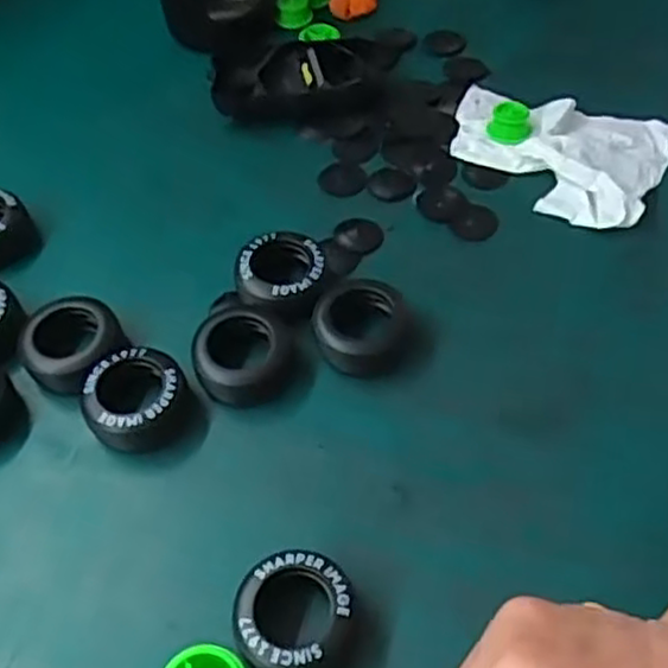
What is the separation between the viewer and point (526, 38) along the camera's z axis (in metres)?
0.579

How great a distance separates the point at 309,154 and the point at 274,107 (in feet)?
0.117

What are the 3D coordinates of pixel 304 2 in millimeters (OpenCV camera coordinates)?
(-21, -230, 573)

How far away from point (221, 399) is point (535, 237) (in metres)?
0.196

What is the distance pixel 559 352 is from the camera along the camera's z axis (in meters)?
0.414

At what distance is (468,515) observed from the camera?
37.0cm

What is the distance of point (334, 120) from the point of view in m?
0.512

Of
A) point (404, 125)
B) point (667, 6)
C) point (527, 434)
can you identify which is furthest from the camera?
point (667, 6)

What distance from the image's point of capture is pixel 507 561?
35.4 cm

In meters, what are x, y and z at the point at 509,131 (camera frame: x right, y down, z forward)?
(0.106, -0.123, 0.495)

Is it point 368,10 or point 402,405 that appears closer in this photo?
point 402,405

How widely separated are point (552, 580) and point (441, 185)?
23.9 cm

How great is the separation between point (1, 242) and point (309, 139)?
0.192m

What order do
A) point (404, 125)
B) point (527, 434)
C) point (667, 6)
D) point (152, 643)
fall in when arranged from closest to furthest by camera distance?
point (152, 643)
point (527, 434)
point (404, 125)
point (667, 6)

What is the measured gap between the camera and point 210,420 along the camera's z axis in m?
0.407

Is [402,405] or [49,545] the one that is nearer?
[49,545]

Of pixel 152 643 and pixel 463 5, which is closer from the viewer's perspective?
pixel 152 643

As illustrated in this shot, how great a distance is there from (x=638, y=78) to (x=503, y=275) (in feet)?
0.660

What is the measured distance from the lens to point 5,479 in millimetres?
391

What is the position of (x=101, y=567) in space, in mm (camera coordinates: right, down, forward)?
(-100, 101, 359)

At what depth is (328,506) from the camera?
374 mm

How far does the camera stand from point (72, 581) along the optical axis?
1.169ft

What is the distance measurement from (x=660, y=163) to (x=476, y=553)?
269 mm
